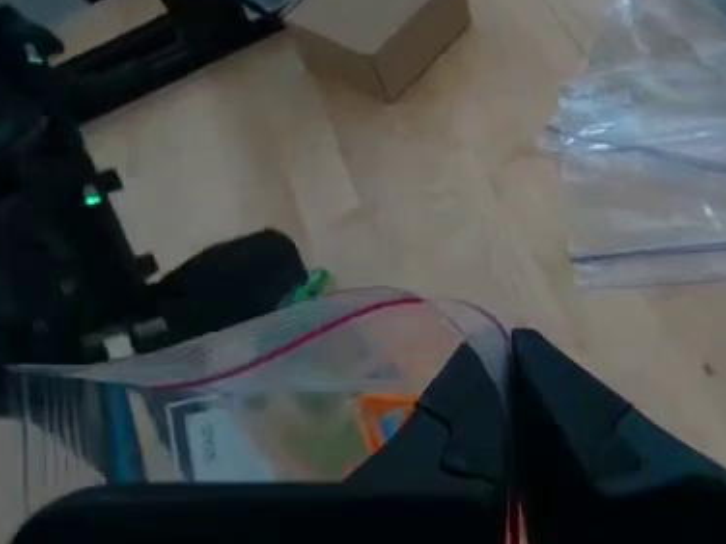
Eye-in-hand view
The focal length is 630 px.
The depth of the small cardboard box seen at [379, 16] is 46.3cm.
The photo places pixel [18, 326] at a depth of 22.4cm.
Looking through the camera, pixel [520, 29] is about 48.3cm away.
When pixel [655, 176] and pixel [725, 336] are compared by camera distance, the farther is pixel [655, 176].
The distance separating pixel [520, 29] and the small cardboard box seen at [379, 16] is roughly 11.5cm.
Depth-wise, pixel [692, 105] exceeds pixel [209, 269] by 14.5cm.
